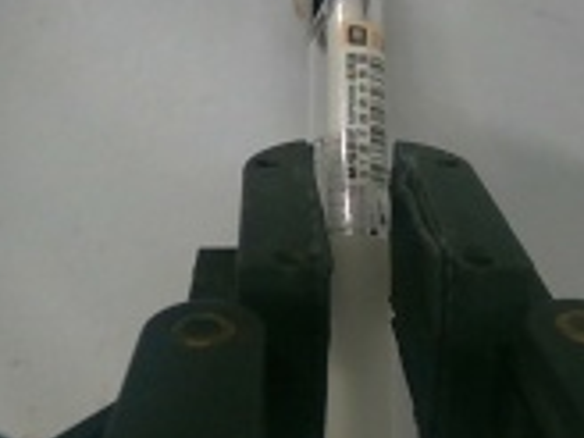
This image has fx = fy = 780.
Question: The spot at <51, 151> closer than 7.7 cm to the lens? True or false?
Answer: false

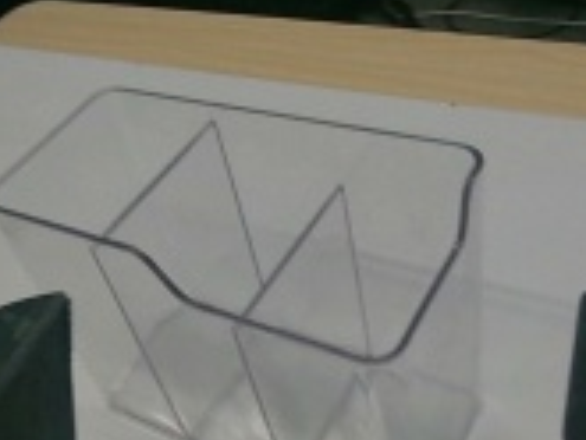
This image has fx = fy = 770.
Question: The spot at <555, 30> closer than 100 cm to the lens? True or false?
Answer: false

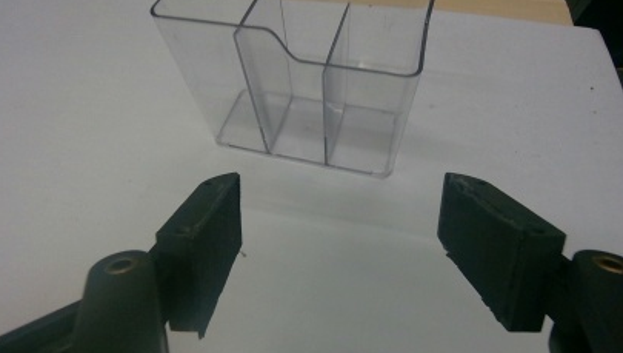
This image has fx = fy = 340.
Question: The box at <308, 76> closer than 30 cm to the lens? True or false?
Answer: true

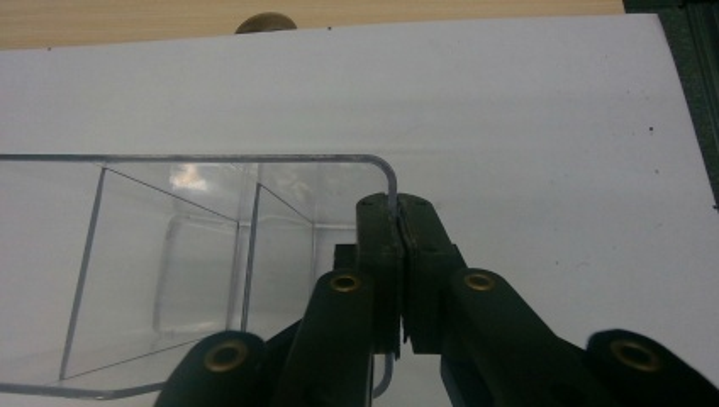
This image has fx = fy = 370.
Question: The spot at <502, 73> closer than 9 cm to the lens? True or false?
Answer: false

